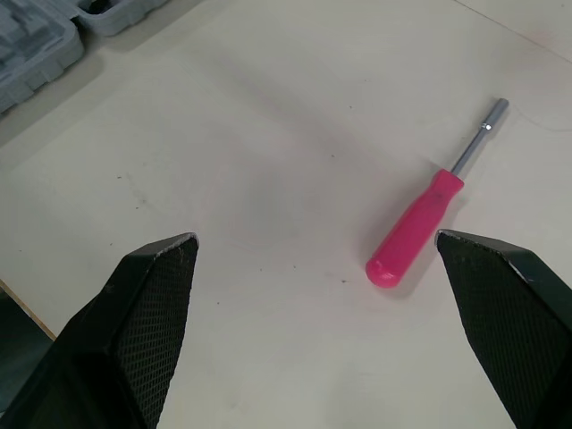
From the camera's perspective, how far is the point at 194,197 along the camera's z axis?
0.222 meters

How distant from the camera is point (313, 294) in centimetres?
20.3

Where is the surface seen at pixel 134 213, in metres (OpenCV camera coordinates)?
(-0.095, 0.000, 0.216)

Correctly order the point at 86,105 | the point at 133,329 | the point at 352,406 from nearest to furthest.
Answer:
the point at 133,329 → the point at 352,406 → the point at 86,105

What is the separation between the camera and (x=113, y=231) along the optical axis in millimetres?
211

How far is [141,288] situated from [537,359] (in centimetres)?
7.4

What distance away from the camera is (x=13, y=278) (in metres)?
0.199

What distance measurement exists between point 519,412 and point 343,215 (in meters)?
0.160

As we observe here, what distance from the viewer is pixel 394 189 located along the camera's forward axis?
0.230 metres

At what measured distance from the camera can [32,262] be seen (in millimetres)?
202

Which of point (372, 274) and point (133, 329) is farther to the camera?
point (372, 274)

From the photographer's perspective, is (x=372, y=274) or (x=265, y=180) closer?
(x=372, y=274)

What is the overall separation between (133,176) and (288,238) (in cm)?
10.8

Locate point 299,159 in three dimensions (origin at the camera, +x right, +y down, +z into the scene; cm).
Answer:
(0.8, -3.6, 23.5)

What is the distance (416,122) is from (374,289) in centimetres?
12.5

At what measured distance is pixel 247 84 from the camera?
10.01 inches

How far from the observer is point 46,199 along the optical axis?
8.52 inches

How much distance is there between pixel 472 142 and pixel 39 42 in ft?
1.034

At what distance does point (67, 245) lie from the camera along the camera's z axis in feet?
0.679

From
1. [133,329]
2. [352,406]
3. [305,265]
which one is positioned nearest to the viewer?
[133,329]

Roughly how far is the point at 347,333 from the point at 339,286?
0.027 m

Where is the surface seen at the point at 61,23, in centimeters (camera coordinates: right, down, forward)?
(-16.3, -13.6, 24.8)
